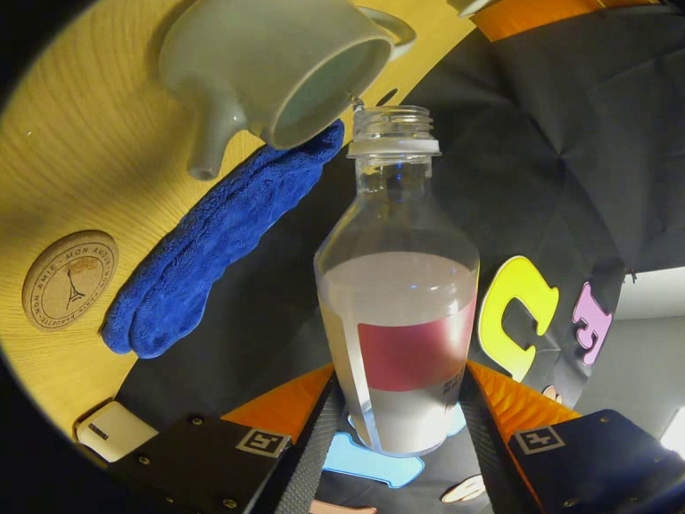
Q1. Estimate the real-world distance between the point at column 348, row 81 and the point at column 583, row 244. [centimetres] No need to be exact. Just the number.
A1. 84

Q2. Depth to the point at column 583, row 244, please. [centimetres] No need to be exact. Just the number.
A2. 60

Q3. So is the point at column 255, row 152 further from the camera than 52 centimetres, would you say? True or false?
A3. false

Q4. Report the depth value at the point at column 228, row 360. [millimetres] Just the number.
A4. 416

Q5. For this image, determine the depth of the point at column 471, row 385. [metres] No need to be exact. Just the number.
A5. 0.11

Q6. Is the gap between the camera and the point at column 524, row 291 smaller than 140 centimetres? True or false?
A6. true

